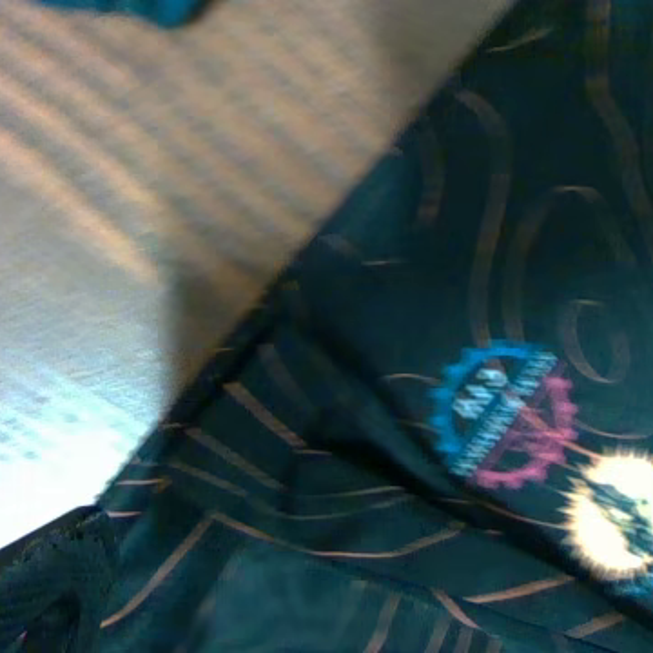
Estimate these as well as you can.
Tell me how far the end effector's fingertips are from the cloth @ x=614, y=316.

4.4 in

